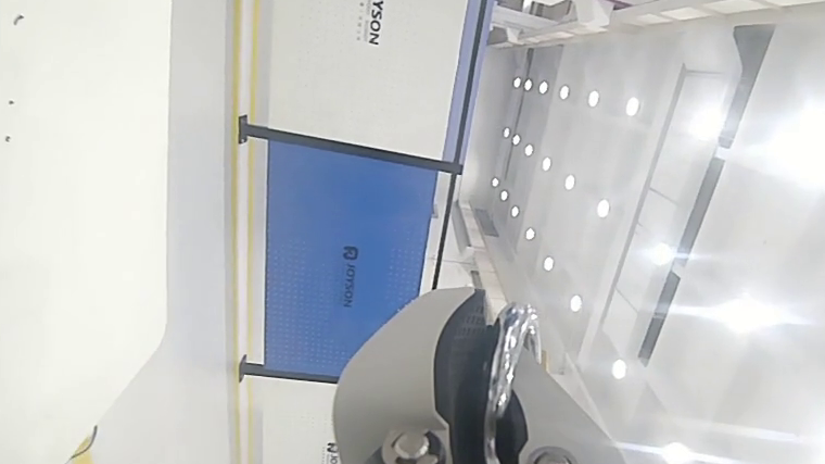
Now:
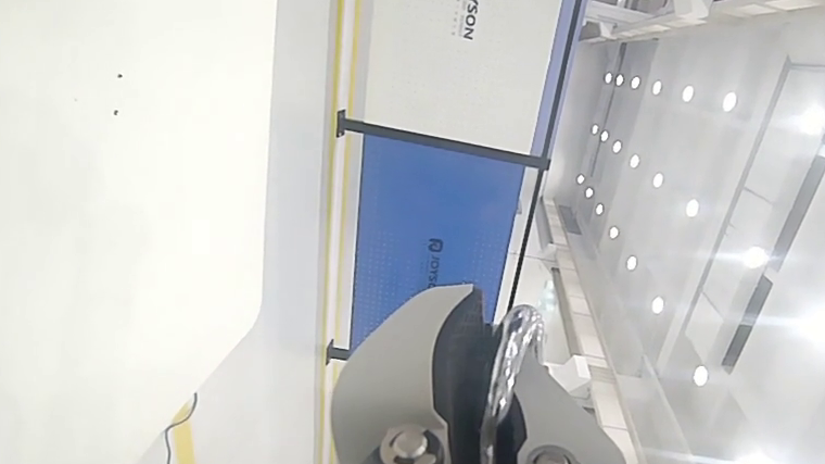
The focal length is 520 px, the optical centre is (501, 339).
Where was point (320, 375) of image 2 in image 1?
[234, 394]
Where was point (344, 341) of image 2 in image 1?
[259, 356]
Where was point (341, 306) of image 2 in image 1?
[253, 321]
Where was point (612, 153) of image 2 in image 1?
[525, 157]
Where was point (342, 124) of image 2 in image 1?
[244, 130]
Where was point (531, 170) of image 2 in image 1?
[444, 174]
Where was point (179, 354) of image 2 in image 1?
[83, 379]
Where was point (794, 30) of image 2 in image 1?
[688, 40]
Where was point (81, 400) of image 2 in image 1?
out of view
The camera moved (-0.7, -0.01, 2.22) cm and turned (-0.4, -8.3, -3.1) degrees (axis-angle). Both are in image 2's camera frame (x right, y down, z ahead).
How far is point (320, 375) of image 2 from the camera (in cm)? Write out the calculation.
Match in image 1: (234, 394)
Lens distortion: small
With the camera's turn undone = (234, 394) rotated by (0.4, 8.3, 3.1) degrees = (321, 375)
Parallax in x = 321 - 320 = 1 px, too small to triangulate
Estimated depth ≈ 336.6 cm
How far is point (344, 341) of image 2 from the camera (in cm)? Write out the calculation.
Match in image 1: (259, 356)
Lens distortion: small
With the camera's turn undone = (259, 356) rotated by (0.4, 8.3, 3.1) degrees = (345, 341)
Parallax in x = 345 - 344 = 1 px, too small to triangulate
Estimated depth ≈ 341.7 cm
